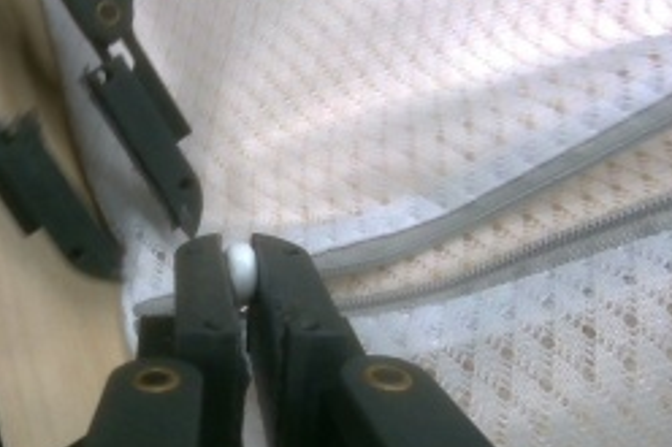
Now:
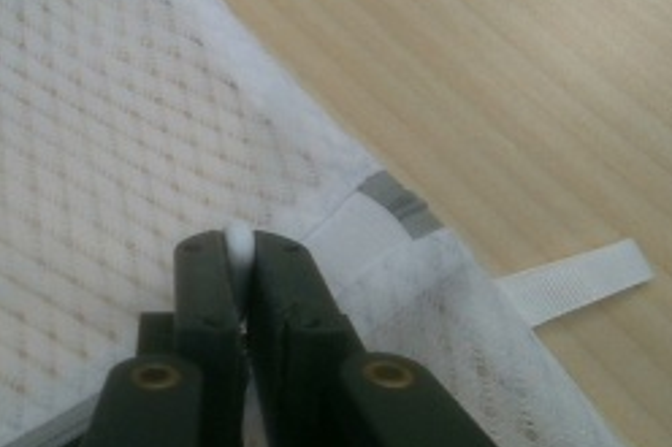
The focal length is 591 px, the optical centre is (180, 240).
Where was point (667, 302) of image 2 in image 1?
out of view
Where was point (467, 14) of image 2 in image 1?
out of view
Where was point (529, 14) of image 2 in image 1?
out of view
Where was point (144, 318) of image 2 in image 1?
on the gripper
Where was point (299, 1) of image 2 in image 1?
out of view
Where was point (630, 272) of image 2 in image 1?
out of view
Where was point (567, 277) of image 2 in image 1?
out of view
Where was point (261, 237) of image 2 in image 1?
on the gripper
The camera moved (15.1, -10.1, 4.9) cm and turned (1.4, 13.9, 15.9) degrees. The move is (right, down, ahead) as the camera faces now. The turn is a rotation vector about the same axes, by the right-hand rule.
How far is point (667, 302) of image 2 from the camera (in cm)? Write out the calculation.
Same point in image 1: out of view, so can't triangulate
Estimated depth ≈ 13.0 cm
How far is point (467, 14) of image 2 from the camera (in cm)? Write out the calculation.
Same point in image 1: out of view, so can't triangulate
Estimated depth ≈ 15.8 cm
